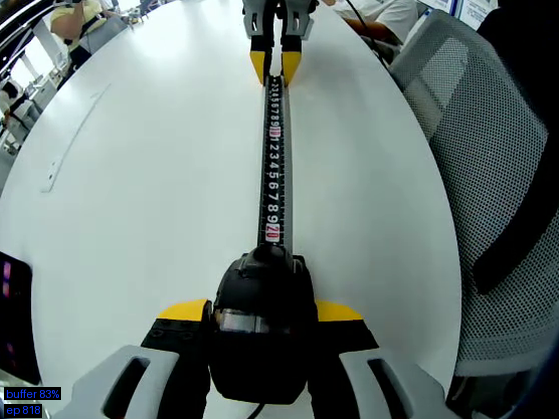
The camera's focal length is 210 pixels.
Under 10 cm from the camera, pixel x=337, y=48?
Nope
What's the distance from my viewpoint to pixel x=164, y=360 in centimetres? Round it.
5
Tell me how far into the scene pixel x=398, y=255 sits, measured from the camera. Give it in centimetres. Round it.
17
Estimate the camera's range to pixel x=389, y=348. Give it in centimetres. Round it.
14
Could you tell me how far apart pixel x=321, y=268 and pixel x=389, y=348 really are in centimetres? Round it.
10
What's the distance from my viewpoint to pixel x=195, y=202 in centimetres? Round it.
19
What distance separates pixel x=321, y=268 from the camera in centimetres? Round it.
17
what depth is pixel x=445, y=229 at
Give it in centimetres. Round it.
17
